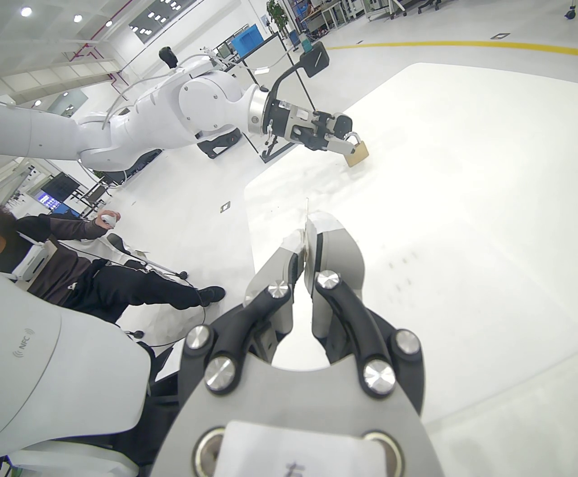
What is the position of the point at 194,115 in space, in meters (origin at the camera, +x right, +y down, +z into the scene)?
(-0.167, -0.180, 0.337)

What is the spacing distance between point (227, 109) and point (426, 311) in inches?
15.09

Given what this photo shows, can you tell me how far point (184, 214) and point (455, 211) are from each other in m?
2.610

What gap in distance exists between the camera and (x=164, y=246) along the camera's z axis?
7.016 feet

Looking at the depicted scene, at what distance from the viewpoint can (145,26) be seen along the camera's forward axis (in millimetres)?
4165

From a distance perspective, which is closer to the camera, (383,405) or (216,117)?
(383,405)

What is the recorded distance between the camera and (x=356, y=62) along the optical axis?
2970mm

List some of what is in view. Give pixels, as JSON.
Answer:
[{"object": "key", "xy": [306, 213]}]

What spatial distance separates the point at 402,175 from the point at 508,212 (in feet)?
0.486

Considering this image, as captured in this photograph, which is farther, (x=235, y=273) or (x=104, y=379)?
(x=235, y=273)

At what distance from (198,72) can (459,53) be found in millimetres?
2574

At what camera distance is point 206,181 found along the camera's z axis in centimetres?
273.7

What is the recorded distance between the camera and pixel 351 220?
347mm

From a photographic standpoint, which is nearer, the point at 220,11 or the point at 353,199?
the point at 353,199

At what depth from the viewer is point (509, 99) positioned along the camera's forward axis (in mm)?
331

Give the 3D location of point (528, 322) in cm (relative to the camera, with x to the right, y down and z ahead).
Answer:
(19.5, 8.2, 17.4)

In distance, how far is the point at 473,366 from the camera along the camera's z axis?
0.579ft

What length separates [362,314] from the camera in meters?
0.074
